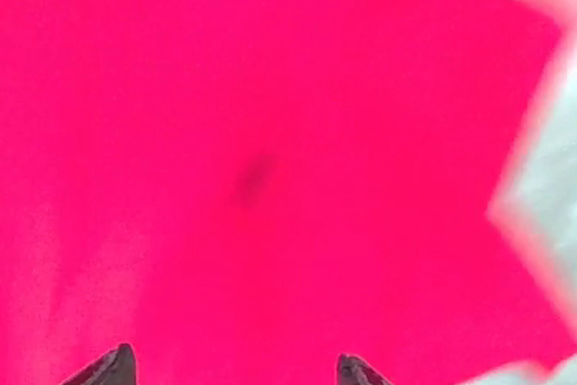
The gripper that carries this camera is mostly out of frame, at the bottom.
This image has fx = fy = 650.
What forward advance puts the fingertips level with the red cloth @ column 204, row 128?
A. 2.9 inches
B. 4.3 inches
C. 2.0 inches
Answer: B
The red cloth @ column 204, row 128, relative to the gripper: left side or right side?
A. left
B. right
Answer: A
